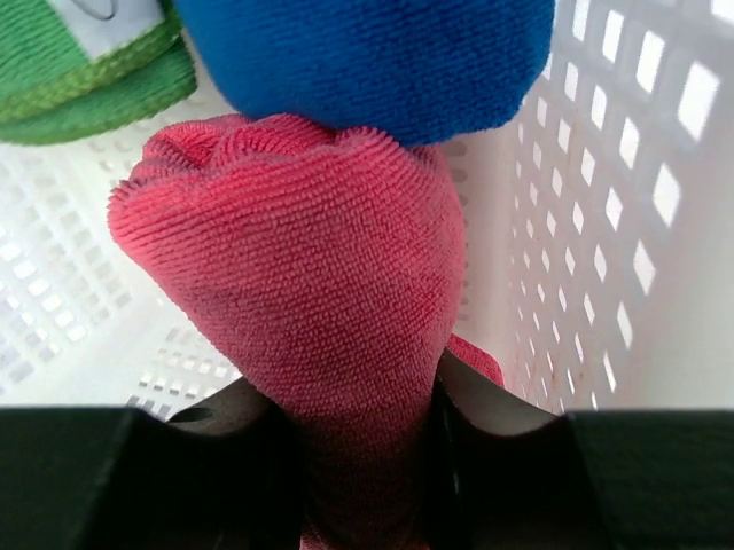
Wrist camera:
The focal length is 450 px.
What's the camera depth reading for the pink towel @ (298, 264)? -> approximately 70 millimeters
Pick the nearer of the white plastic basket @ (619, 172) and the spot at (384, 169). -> the spot at (384, 169)
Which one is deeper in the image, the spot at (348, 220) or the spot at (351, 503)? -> the spot at (351, 503)
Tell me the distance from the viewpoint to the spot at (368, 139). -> approximately 71 millimeters
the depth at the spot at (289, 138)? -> approximately 74 millimeters
